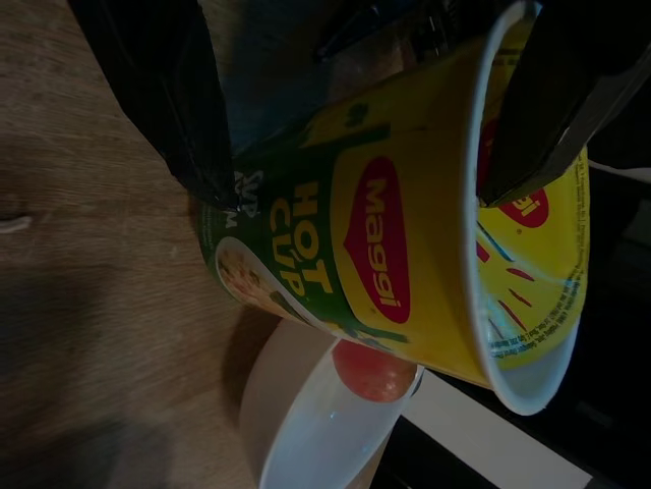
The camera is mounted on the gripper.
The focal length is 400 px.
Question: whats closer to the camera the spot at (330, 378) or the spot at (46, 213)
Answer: the spot at (46, 213)

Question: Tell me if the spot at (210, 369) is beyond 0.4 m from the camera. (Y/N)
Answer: N

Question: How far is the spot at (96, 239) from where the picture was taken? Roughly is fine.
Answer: 0.14 m

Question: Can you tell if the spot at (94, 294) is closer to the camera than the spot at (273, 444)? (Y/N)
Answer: Y

